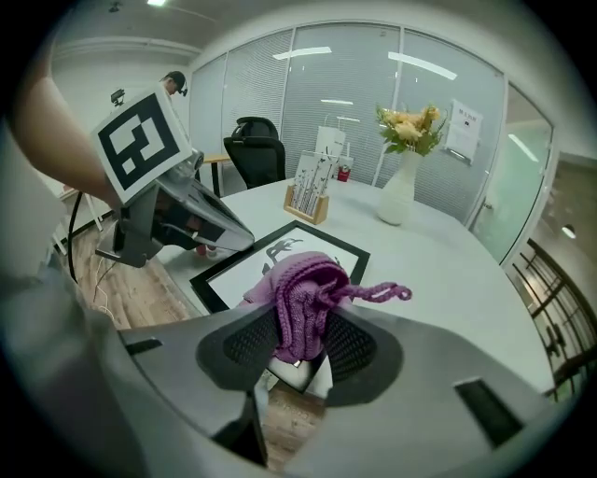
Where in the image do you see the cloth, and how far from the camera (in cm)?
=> (303, 297), 9cm
